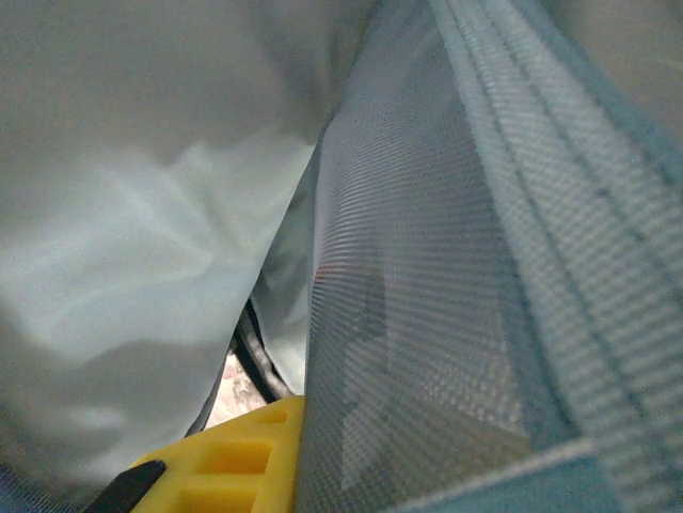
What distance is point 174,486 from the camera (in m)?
0.058

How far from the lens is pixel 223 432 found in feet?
0.240

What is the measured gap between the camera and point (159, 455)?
0.066 metres

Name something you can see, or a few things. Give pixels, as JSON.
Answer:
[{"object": "pale-blue mesh pouch", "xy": [427, 321]}]

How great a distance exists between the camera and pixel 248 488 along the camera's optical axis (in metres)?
0.059

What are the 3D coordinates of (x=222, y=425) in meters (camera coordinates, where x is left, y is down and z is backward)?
(0.022, 0.031, -0.075)

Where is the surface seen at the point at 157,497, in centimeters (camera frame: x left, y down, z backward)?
(2.5, 3.2, -5.6)

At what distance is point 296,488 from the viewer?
60 mm

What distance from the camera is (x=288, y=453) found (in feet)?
0.218

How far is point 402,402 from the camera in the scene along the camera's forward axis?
0.067 m

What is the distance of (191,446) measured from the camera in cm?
6.9
